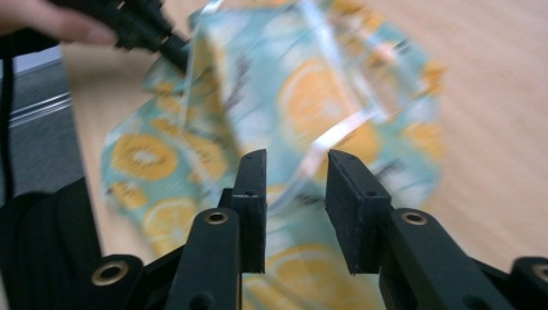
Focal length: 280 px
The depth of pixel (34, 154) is 1.05 m.
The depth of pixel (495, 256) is 0.19 m.
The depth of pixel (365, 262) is 0.08 m.
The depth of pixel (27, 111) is 1.18 m.
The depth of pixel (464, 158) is 0.24 m.
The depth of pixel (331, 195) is 0.10 m.
